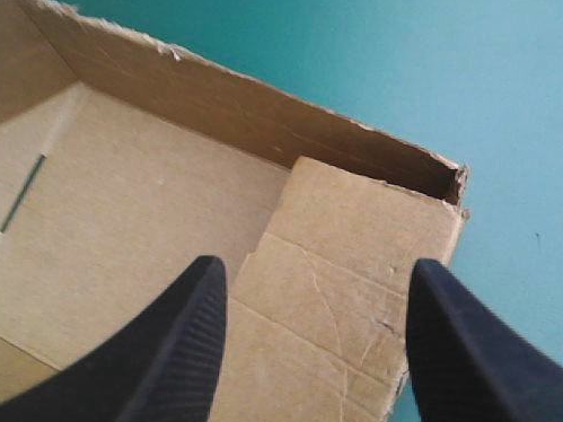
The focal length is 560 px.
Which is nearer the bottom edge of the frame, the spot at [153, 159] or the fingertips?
the fingertips
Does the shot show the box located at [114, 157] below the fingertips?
no
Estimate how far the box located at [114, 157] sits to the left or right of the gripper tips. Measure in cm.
left by 13.9
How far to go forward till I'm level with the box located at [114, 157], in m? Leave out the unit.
0.262
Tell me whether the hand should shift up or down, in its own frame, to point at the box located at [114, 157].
down
